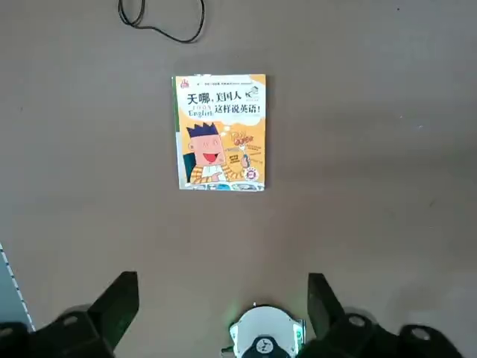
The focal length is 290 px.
Prompt: Is the orange-yellow book located at (220, 132)'s width bigger than 0.4 metres? Reply YES or NO.
Response: NO.

Prompt: What distance is the orange-yellow book located at (220, 132) from the camera at? No need to be exact.
Response: 0.59 metres.

